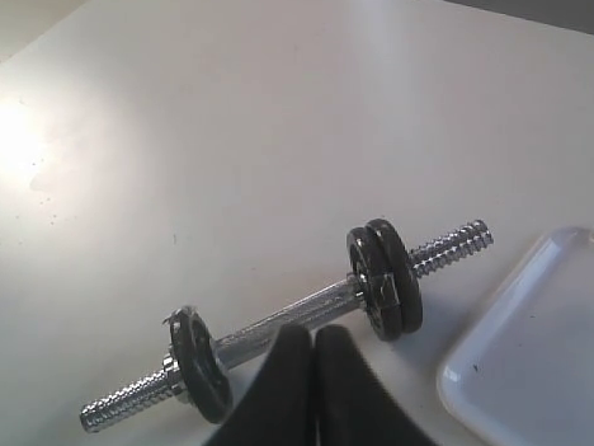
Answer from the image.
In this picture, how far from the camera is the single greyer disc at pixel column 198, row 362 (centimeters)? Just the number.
48.0
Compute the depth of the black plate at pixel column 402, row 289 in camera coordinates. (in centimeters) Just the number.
46.7
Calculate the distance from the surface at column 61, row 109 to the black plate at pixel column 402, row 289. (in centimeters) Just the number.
63.2
